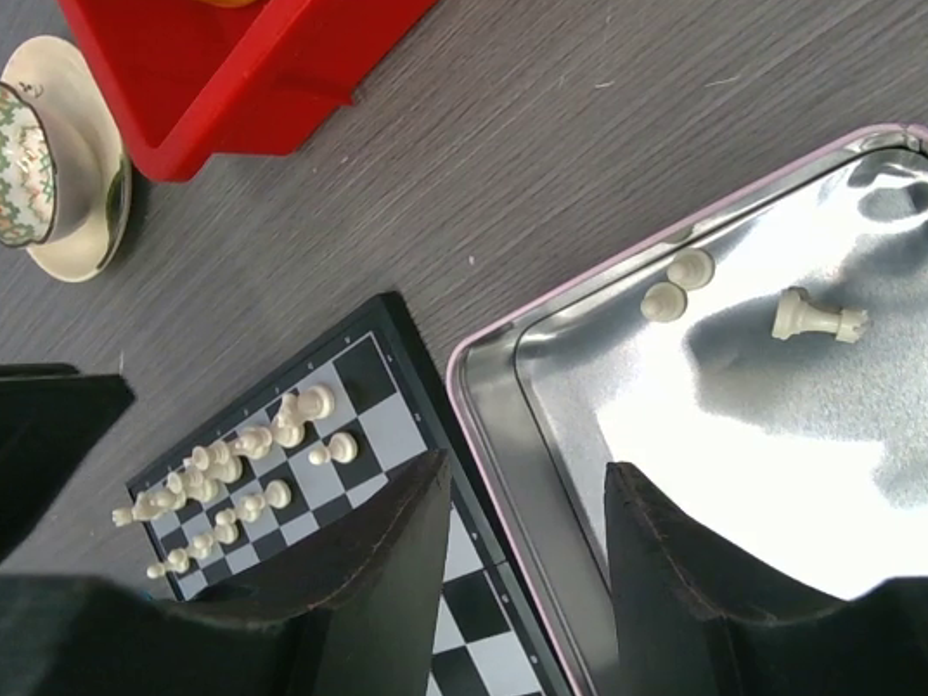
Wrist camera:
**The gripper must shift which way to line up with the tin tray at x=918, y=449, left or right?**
Confirmed: right.

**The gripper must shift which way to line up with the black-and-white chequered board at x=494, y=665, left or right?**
Confirmed: left.

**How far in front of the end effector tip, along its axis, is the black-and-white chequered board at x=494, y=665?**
2.8 cm or so.

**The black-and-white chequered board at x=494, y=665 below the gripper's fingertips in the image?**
Yes.

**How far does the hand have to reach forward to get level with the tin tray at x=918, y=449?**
5.5 cm ahead.

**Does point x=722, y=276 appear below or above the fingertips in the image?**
Point x=722, y=276 appears above the fingertips in the image.

